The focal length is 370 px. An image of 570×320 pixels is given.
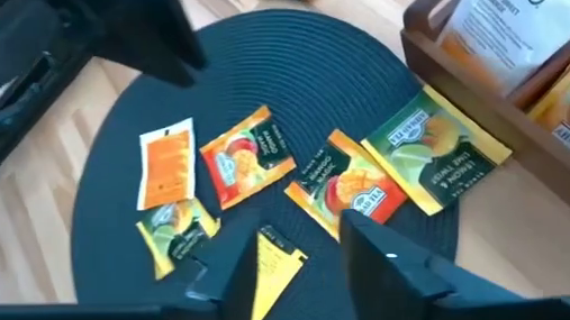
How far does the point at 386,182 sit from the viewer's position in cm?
26.9

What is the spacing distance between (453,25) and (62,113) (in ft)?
1.472

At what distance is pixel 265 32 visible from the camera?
0.354 metres

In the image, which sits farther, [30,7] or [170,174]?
[170,174]

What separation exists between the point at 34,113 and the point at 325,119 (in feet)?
1.293

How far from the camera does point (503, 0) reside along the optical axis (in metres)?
0.220

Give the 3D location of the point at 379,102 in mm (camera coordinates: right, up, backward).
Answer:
(74, 45, -290)

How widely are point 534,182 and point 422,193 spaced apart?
6.8 cm

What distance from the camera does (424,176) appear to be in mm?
258

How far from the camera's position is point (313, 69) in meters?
0.322

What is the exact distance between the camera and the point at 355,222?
0.311ft

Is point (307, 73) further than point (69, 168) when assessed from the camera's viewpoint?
No

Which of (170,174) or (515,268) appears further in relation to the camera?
(170,174)

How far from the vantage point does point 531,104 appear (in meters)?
0.232

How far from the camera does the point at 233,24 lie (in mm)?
375

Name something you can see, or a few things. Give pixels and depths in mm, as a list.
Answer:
- yellow packet (276, 268): 285 mm

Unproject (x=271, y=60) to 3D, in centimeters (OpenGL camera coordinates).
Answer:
(-1.3, 9.3, -34.3)

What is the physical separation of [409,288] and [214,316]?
35 millimetres
